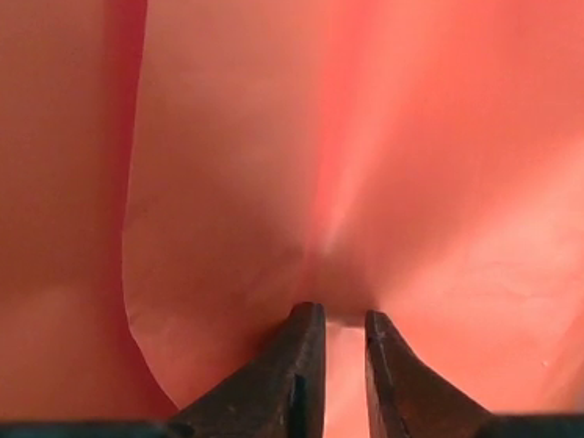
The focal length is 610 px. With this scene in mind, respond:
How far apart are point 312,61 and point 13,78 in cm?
5.1

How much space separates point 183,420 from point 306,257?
62 millimetres

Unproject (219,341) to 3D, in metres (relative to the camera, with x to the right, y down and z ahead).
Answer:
(-0.016, 0.027, 0.135)

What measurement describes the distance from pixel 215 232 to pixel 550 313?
113mm

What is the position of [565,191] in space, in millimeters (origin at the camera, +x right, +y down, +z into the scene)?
(76, -8, 164)

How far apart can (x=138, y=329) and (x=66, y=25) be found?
5.9 cm

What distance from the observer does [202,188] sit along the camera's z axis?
0.385ft

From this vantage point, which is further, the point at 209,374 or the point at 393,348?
the point at 209,374

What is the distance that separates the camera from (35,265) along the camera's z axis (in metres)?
0.109

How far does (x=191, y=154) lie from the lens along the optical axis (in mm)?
114

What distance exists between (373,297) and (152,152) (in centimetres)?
6.7

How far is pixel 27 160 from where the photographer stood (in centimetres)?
10.2

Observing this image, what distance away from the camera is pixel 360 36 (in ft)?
0.404

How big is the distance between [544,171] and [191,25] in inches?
3.98

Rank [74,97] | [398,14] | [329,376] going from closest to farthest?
[74,97], [398,14], [329,376]

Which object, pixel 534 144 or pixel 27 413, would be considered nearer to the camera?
pixel 27 413

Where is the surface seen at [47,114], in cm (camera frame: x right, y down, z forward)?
(-3.9, -1.6, 10.1)

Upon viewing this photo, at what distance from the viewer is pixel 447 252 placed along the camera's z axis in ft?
0.509

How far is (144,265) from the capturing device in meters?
0.121

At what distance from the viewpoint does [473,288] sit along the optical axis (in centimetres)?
16.3

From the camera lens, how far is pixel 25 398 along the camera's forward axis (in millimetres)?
117

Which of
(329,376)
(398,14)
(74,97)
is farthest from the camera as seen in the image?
(329,376)
